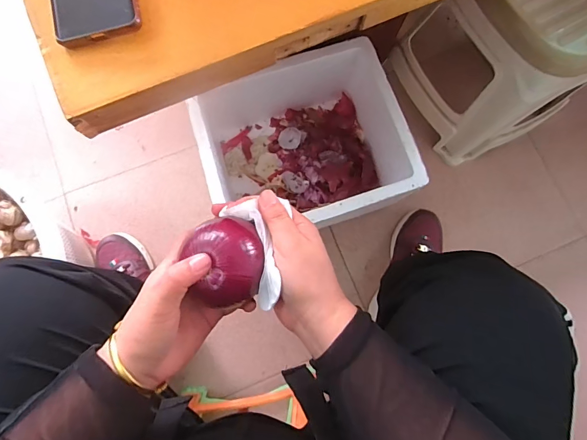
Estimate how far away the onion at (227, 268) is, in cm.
31.3
